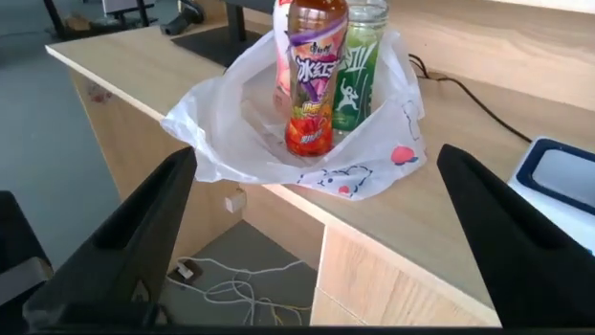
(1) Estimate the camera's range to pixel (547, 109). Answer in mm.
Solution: 541
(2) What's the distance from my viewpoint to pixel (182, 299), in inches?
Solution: 49.9
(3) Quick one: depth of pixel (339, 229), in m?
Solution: 0.333
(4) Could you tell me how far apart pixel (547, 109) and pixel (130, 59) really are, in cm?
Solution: 81.2
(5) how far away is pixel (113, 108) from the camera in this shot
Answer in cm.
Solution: 89.8
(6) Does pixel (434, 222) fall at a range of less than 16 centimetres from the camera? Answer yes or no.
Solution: no
